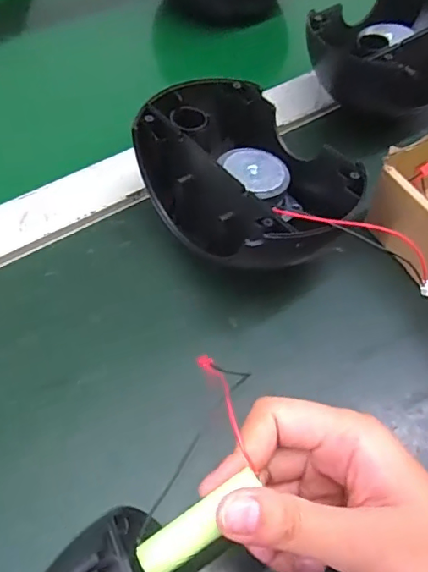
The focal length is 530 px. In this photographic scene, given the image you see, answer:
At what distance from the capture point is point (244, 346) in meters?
0.311

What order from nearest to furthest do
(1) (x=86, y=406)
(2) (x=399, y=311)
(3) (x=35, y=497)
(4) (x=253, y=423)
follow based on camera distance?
1. (4) (x=253, y=423)
2. (3) (x=35, y=497)
3. (1) (x=86, y=406)
4. (2) (x=399, y=311)

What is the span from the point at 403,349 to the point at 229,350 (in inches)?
4.07

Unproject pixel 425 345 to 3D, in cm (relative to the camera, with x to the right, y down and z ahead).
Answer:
(12.5, 3.5, 30.7)

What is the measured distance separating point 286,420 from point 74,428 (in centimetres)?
13.3

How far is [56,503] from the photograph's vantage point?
0.844ft

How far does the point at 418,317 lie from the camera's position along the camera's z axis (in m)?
0.317

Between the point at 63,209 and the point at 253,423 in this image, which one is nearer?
the point at 253,423

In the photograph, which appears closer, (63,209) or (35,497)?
(35,497)

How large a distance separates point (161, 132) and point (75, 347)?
0.436 ft

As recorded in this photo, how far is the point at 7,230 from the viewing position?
339 millimetres

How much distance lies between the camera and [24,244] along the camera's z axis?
1.100ft

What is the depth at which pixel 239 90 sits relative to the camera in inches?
12.90

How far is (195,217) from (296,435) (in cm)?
15.9

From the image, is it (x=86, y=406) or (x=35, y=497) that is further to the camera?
(x=86, y=406)

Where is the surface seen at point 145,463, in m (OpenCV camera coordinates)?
(-0.035, 0.092, 0.271)

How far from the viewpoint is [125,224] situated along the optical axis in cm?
35.1

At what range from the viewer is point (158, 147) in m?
0.306

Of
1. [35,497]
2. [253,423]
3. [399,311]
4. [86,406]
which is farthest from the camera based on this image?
[399,311]

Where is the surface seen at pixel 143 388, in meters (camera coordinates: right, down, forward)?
(-0.040, 0.058, 0.294)

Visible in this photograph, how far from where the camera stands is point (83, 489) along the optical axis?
262 millimetres

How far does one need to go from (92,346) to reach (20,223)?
9.9 centimetres

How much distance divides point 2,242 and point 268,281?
0.556ft
